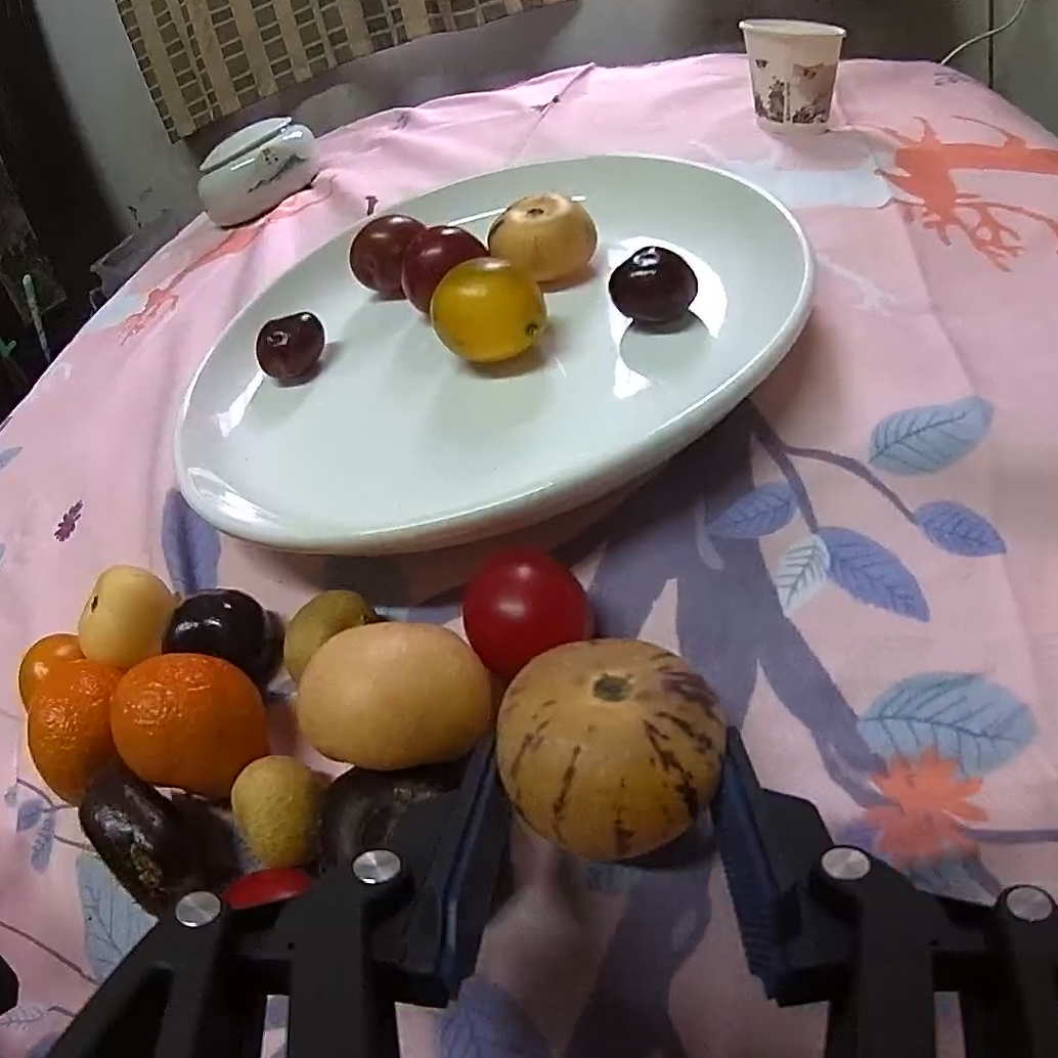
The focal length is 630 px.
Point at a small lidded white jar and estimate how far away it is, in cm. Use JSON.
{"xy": [259, 171], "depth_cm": 43.6}
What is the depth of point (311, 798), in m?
0.129
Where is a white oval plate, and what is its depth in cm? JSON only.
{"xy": [376, 472], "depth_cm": 19.9}
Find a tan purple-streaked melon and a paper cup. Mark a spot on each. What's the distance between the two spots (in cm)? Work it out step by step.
Tan purple-streaked melon: pixel (611, 747), depth: about 9.6 cm
Paper cup: pixel (792, 74), depth: about 29.7 cm
Difference in the image plane: about 37.9 cm
Depth difference = 29.7 - 9.6 = 20.1 cm
Total distance = sqrt(difference in the image plane^2 + depth difference^2) = sqrt(37.9^2 + 20.1^2) = 42.9 cm
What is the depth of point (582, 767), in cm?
9.6
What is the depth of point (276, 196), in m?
0.467
